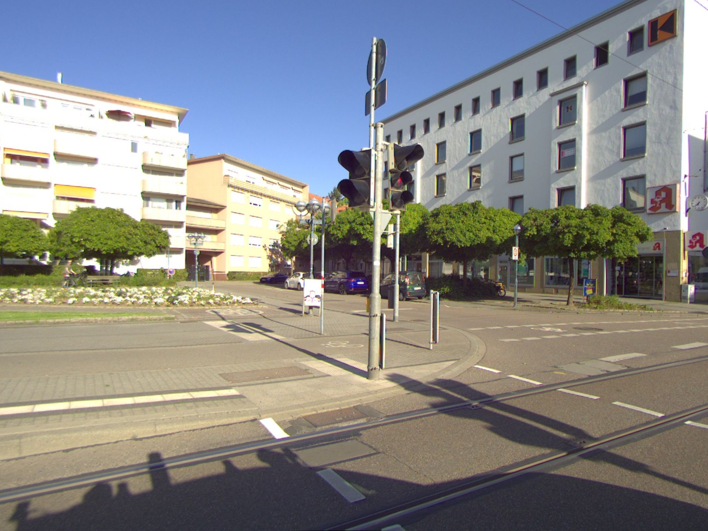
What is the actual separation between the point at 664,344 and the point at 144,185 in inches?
1806

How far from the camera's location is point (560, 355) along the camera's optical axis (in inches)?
324

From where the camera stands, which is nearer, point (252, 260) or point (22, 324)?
point (22, 324)

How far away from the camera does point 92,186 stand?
43347mm

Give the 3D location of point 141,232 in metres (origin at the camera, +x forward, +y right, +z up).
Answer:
(30.83, -15.20, 2.31)

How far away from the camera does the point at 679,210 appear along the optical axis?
83.6 ft

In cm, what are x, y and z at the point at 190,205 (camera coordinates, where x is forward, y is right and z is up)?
(5406, -2054, 727)

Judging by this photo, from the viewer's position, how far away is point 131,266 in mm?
44918

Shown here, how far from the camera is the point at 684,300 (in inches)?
947

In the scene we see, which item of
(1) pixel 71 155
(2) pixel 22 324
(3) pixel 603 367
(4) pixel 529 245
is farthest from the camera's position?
(1) pixel 71 155

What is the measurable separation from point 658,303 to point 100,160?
4781 cm

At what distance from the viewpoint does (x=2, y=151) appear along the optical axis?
3943 centimetres

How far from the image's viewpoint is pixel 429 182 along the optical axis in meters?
42.6

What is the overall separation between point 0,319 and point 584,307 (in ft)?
69.3

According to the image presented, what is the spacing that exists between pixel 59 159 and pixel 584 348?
1913 inches

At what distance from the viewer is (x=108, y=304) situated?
15196 millimetres

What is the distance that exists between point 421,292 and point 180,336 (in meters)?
18.8

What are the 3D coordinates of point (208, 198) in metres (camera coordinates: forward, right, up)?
(57.44, -19.32, 8.62)

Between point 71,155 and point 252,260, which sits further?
point 252,260

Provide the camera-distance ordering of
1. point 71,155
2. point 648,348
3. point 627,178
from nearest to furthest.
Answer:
point 648,348
point 627,178
point 71,155

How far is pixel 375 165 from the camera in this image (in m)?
6.08

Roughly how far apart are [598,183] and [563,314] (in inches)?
638

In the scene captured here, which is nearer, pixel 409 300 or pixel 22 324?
pixel 22 324
